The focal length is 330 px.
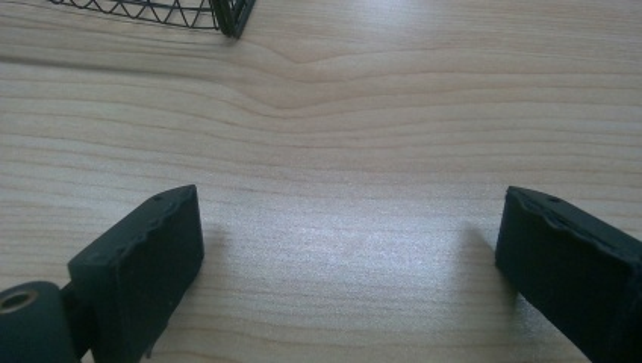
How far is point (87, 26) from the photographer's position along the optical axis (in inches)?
5.87

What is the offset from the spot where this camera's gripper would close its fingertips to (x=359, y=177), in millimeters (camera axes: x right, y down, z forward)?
(5, -8, 2)

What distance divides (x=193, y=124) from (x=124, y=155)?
0.027 metres

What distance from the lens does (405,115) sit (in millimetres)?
126

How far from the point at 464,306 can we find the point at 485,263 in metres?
0.015

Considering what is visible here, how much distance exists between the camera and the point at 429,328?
0.305ft

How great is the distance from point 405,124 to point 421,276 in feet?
0.183

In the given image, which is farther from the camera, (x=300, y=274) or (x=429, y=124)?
(x=429, y=124)

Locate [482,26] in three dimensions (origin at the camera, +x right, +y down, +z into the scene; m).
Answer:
(0.073, -0.070, 0.148)

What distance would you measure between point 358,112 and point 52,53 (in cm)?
13.5

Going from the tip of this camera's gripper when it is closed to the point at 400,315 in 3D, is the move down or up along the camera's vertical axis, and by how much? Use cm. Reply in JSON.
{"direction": "down", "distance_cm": 3.2}

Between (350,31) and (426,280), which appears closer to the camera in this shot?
(426,280)

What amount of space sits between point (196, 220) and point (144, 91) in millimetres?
82

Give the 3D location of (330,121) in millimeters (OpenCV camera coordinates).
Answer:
(4, -23, 125)

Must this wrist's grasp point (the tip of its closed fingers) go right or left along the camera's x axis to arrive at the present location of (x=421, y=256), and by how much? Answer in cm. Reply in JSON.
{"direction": "right", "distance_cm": 2.3}

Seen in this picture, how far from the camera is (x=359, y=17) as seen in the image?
151 mm

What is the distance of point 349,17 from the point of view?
0.151 metres

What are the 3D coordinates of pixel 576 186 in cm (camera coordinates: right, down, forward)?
(8.8, 0.2, 11.3)

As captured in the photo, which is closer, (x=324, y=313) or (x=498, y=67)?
(x=324, y=313)

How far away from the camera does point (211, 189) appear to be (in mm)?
114

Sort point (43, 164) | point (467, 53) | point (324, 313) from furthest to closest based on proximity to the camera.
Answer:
point (467, 53)
point (43, 164)
point (324, 313)

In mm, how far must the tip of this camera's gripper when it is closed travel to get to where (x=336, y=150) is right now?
19

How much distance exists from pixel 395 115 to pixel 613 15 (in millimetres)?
120

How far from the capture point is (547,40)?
144 mm

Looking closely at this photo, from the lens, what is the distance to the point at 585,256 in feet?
0.198

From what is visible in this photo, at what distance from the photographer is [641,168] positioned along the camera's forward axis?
0.116 meters

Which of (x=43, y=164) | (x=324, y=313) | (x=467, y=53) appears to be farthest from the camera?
(x=467, y=53)
